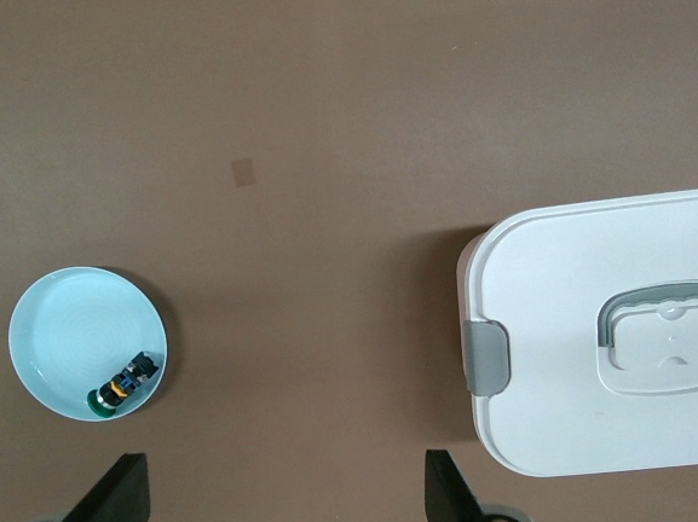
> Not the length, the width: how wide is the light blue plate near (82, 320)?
0.189 metres
